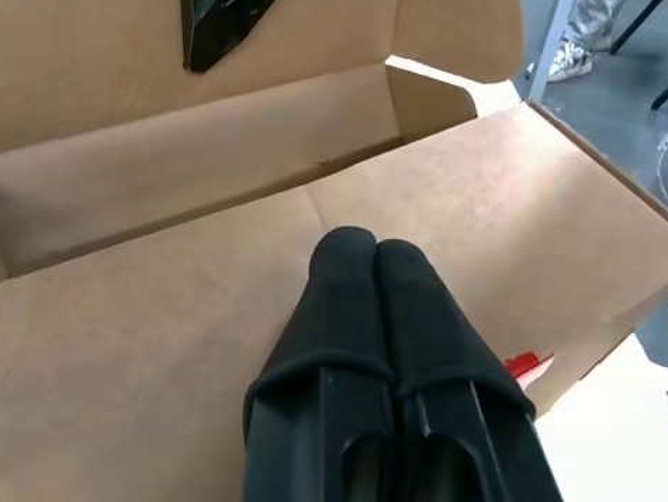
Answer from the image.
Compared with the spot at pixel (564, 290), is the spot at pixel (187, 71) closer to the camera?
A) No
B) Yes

A

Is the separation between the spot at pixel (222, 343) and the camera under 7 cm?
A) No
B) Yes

A

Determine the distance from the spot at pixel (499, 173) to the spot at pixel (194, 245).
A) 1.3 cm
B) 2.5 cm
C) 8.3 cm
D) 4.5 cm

C

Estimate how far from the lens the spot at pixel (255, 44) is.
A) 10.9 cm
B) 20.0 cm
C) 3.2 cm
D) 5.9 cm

B

